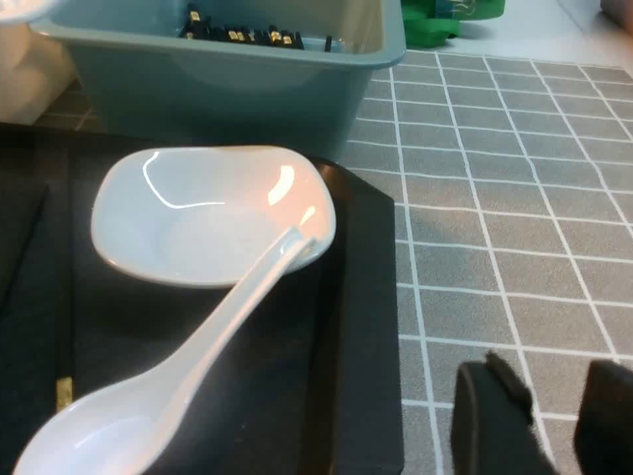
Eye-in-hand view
<question>Check whether the distance from the camera to point (x=614, y=78) is below 50 inches. Reply YES or NO.</question>
<answer>YES</answer>
<question>Judge whether point (x=287, y=353) lies more than 7.3 inches away from the camera. Reply YES or NO.</question>
<answer>YES</answer>
<question>camera to point (x=18, y=355) longer than camera to point (x=468, y=133)? Reply YES or NO.</question>
<answer>NO</answer>
<question>Any idea how far point (x=179, y=71) is from point (x=5, y=134)? [inches]</question>
<answer>5.6</answer>
<question>How far is point (x=179, y=71) from where the picture was taken? [inches]</question>
<answer>14.5</answer>
<question>depth of point (x=5, y=134)
[inches]</question>
<answer>16.4</answer>
<question>Depth reading at point (x=417, y=167)? [inches]</question>
<answer>17.3</answer>
